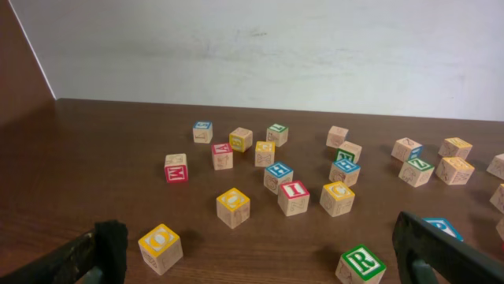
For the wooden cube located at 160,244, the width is 4.0 centimeters.
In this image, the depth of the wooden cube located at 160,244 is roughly 25.2 centimeters.
